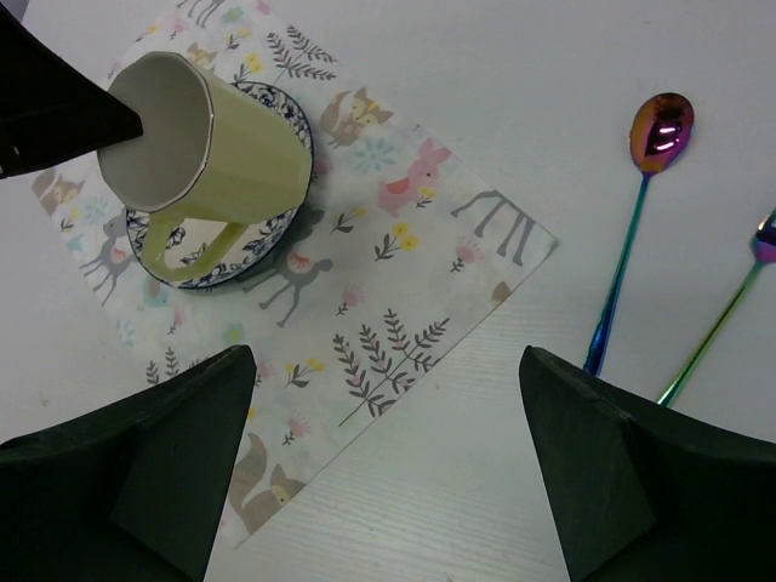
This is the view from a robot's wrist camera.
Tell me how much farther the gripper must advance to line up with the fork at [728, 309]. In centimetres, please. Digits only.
10.9

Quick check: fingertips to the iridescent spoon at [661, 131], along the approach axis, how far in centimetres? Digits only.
21.5

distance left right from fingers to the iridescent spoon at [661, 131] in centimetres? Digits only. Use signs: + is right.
+19.0

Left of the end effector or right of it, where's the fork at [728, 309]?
right

